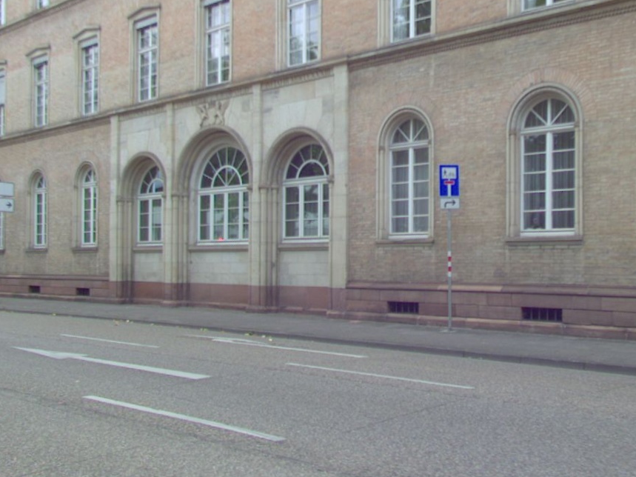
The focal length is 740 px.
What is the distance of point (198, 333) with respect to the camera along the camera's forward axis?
15.7 m

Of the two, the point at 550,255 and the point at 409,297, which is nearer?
the point at 550,255

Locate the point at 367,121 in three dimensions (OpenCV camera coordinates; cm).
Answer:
(115, -255, 1671)

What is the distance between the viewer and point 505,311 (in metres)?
14.1

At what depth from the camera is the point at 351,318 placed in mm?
16695

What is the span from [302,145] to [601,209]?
8.12 metres

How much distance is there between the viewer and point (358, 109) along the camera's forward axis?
668 inches

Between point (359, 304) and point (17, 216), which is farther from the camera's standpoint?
point (17, 216)

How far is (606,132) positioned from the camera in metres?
13.0

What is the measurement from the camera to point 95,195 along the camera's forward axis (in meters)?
25.0

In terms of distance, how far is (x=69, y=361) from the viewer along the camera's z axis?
1085 cm

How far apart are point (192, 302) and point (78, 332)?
6.19m

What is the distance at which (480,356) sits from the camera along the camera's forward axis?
1155 centimetres

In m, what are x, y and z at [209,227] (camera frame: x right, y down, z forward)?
(-3.03, -0.30, 21.11)

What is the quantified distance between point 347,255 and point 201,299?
5871 millimetres

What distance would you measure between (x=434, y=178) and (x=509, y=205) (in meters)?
1.84

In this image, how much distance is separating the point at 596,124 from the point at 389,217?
504cm

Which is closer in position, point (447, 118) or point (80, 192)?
point (447, 118)

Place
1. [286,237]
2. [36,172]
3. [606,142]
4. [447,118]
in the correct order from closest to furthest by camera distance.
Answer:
[606,142], [447,118], [286,237], [36,172]

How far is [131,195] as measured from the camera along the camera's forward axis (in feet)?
77.1

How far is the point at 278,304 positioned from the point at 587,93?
9.22m

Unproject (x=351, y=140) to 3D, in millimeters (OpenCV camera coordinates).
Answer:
(787, -2195, 17049)

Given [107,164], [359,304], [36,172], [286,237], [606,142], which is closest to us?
[606,142]
